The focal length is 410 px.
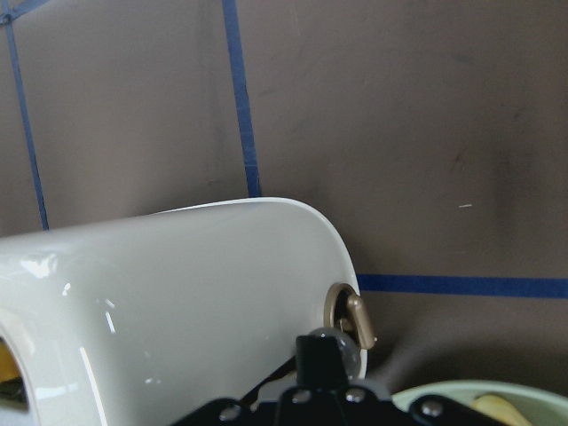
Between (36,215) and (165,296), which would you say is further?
(36,215)

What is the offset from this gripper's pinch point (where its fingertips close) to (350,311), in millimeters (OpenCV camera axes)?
(19, -10, 43)

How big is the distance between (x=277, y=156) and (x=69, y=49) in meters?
0.21

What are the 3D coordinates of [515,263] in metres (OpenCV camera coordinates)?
(0.111, 0.026, 0.202)

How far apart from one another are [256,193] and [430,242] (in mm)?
112

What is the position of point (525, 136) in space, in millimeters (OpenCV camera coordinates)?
(110, -35, 191)

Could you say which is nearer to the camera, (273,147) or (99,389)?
(99,389)

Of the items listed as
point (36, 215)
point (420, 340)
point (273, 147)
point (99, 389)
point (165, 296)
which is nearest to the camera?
point (99, 389)

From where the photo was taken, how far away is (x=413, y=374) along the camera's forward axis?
23.7cm

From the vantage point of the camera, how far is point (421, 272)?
0.739 feet

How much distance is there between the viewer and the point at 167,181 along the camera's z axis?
306mm

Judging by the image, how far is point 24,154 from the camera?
0.39m

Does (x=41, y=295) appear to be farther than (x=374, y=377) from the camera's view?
No

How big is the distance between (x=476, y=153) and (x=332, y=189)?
0.08 metres

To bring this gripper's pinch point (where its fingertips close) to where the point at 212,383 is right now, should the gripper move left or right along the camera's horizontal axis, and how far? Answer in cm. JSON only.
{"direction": "left", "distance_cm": 3.7}

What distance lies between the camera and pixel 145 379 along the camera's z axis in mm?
122

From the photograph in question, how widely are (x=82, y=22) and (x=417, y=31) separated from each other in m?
0.26

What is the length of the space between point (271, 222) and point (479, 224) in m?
0.10

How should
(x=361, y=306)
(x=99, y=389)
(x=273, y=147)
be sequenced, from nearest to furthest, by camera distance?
(x=99, y=389) → (x=361, y=306) → (x=273, y=147)

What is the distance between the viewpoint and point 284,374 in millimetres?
167

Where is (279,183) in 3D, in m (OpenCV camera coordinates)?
(-0.007, -0.017, 0.259)

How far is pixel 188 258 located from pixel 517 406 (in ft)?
0.58

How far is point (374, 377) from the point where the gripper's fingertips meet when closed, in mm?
107

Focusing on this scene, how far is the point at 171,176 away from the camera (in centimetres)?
30.3

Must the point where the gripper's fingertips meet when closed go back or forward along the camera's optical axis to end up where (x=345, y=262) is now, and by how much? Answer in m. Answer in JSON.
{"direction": "forward", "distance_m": 0.065}

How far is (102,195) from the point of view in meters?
0.34

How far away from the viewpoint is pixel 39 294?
120 millimetres
